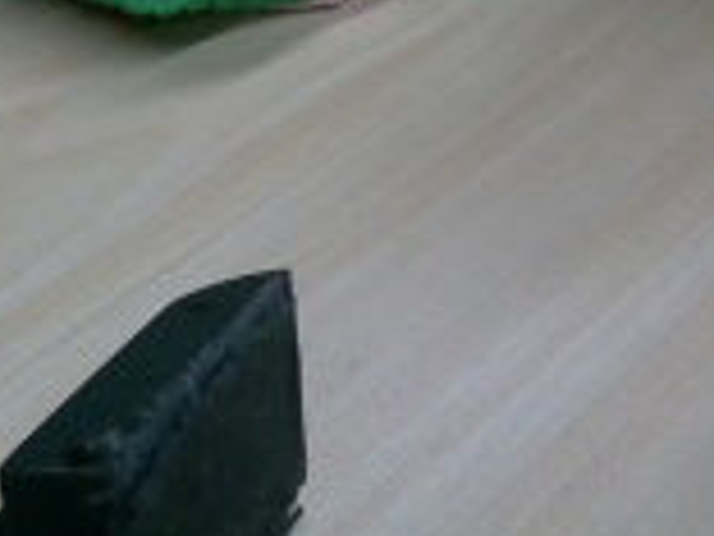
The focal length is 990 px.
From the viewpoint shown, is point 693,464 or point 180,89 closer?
point 693,464

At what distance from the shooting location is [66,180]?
0.200m

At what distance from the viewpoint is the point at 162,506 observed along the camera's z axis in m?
0.072

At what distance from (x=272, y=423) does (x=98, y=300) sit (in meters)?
0.099

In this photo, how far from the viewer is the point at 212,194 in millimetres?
198

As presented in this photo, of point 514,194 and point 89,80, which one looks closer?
point 514,194

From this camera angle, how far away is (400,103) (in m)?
0.215

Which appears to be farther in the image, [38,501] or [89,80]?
[89,80]

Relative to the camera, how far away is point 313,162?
0.666 feet

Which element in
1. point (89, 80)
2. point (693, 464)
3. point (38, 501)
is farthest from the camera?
point (89, 80)

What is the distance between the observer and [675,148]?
206 mm

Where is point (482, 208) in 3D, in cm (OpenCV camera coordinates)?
(2.5, -1.2, 19.5)

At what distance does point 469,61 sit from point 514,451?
99 mm

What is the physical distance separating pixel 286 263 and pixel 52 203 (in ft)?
0.146

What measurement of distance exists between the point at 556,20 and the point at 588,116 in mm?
34

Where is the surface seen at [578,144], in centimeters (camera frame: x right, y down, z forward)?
(4.7, -2.6, 20.7)

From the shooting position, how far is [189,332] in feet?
0.274

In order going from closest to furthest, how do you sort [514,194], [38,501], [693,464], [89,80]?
[38,501]
[693,464]
[514,194]
[89,80]

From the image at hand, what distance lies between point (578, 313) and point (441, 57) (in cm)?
7.6

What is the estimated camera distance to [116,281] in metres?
0.184

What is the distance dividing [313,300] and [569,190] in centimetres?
5.7

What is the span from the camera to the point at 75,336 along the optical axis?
177 millimetres

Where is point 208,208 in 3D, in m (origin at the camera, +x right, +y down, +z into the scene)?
(-0.026, -0.011, 0.195)
